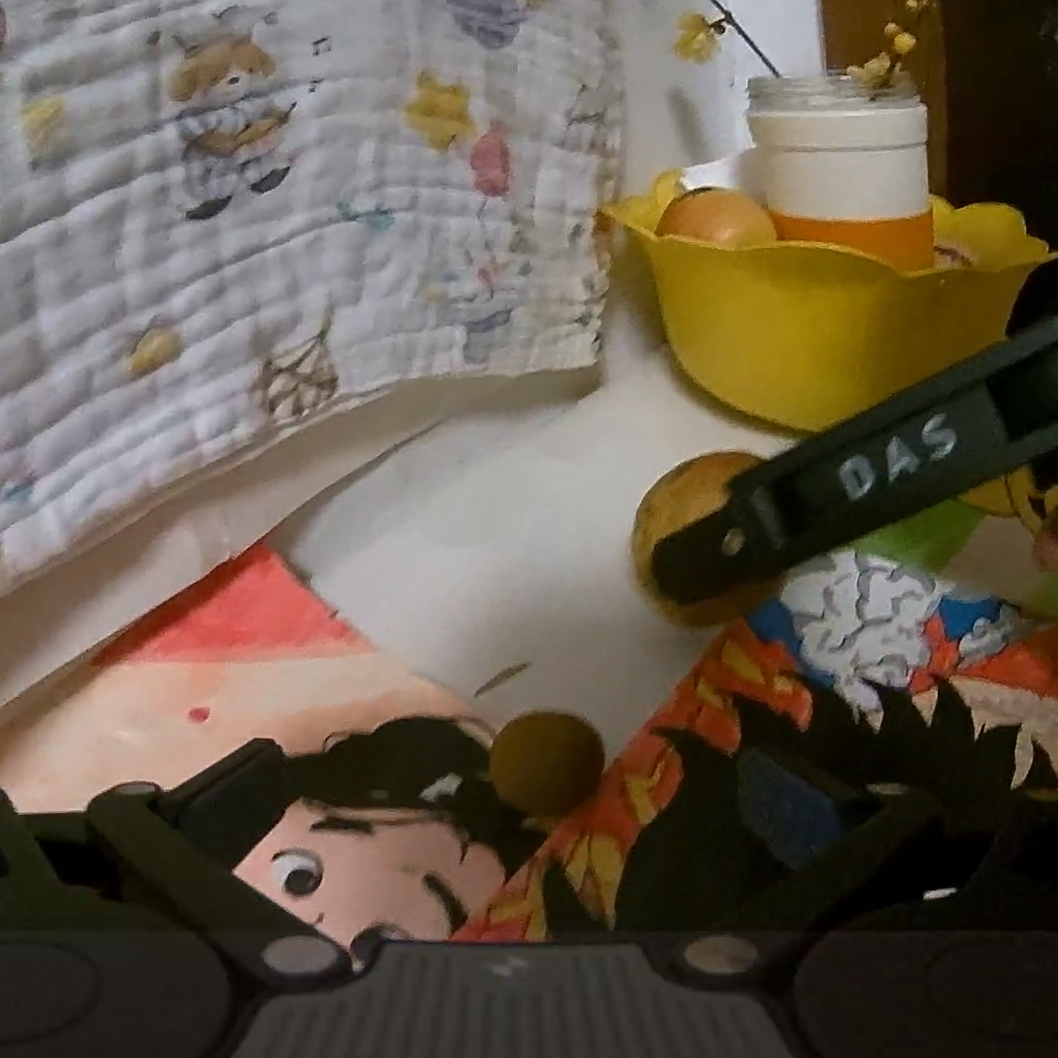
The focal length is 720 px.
width of the small round brown fruit at (544, 759) in scene (cm): 3
camera-to-white printed quilt at (98, 196) distance (cm): 15
